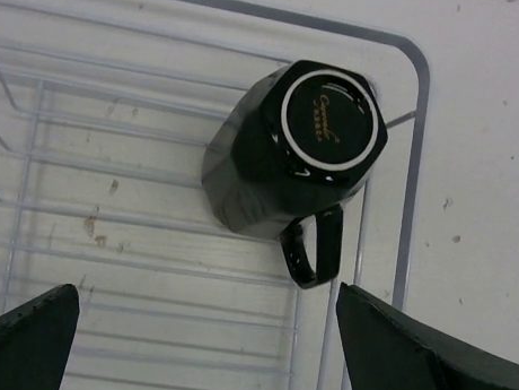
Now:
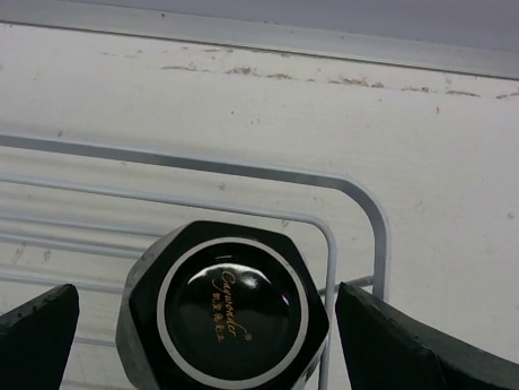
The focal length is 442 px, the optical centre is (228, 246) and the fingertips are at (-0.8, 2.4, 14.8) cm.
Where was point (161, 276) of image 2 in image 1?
[283, 93]
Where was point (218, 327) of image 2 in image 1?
[317, 132]
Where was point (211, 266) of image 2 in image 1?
[313, 90]
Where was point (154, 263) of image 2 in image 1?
[275, 85]
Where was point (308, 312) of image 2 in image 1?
[378, 125]
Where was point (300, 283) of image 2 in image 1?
[373, 106]
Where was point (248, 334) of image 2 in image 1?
[337, 138]
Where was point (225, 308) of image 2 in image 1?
[322, 120]
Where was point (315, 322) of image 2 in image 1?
[381, 132]
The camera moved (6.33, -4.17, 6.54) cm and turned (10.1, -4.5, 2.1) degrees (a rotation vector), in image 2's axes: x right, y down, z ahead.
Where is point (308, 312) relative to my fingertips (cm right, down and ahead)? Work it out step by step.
Same point in image 1: (378, 125)
Lens distortion: small
Without the rotation = (378, 125) rotated by (-10.1, 4.5, -2.1) degrees = (409, 197)
Parallax in y = 197 − 312 = -115 px
Pixels from centre = 197 − 246 = -49 px
Depth = (focal length × move down − pixels from centre × move ahead) ÷ parallax = (442 × (-4.17) − (-49) × 6.54) ÷ (-115) = (-1843.14 − (-320.46)) ÷ (-115) = -1522.68 ÷ (-115) = 13.2 cm
Right of the camera = (x − centre x) × depth ÷ focal length = (308 − 228) × 13.2 ÷ 442 = 2.4 cm
Down from the camera = (y − centre y) × depth ÷ focal length = (312 − 246) × 13.2 ÷ 442 = 2.0 cm
From the fingertips = (right, down, depth) − fingertips = (2.4, 2.0, 13.2) − (-0.8, 2.4, 14.8) = (3.2, -0.4, -1.6) cm
Between the fingers? maybe
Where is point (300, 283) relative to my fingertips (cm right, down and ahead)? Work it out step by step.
Same point in image 1: (373, 106)
Lens distortion: small
Without the rotation = (373, 106) rotated by (-10.1, 4.5, -2.1) degrees = (402, 180)
Parallax in y = 180 − 283 = -103 px
Pixels from centre = 180 − 246 = -66 px
Depth = (focal length × move down − pixels from centre × move ahead) ÷ parallax = (442 × (-4.17) − (-66) × 6.54) ÷ (-103) = (-1843.14 − (-431.64)) ÷ (-103) = -1411.5 ÷ (-103) = 13.7 cm
Right of the camera = (x − centre x) × depth ÷ focal length = (300 − 228) × 13.7 ÷ 442 = 2.2 cm
Down from the camera = (y − centre y) × depth ÷ focal length = (283 − 246) × 13.7 ÷ 442 = 1.1 cm
From the fingertips = (right, down, depth) − fingertips = (2.2, 1.1, 13.7) − (-0.8, 2.4, 14.8) = (3.0, -1.3, -1.1) cm
Between the fingers? maybe
